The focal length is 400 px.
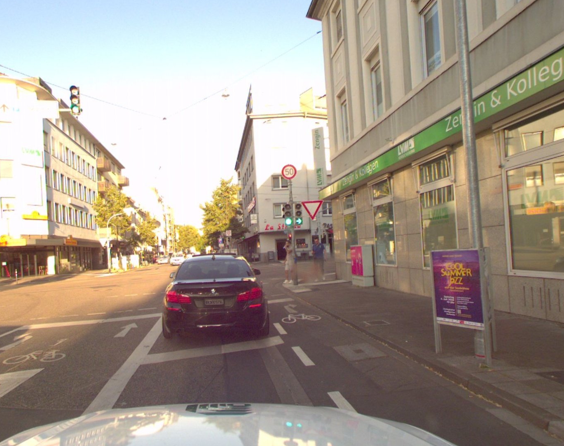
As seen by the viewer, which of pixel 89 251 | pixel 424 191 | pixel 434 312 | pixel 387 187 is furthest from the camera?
pixel 89 251

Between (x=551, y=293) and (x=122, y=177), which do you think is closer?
(x=551, y=293)

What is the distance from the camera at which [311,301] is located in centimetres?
1059

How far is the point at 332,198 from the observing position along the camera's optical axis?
56.8 ft

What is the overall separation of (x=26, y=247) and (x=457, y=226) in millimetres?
34144

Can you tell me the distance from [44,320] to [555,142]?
10348 millimetres

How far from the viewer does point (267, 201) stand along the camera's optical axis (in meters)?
45.0

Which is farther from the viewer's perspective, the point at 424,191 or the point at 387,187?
the point at 387,187

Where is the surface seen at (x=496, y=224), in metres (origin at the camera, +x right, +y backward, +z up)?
(3.69, -7.90, -0.07)

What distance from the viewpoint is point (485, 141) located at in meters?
8.14

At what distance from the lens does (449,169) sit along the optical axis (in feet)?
29.5

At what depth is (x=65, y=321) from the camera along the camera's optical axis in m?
8.52

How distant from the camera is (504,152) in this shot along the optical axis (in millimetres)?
7717

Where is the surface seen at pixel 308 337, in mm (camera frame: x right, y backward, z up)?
(395, -6780, -1906)

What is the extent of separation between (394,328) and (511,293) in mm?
2273

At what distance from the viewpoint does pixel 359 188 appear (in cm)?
1434

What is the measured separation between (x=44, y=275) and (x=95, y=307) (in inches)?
1027

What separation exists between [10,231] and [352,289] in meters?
29.1

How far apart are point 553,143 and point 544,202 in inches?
33.8

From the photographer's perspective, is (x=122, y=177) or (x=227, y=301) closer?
(x=227, y=301)

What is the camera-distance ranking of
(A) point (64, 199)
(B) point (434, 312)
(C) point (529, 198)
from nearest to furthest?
1. (B) point (434, 312)
2. (C) point (529, 198)
3. (A) point (64, 199)

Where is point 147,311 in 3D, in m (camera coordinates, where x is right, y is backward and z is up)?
(-3.56, -9.87, -2.28)

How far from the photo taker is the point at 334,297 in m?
11.1
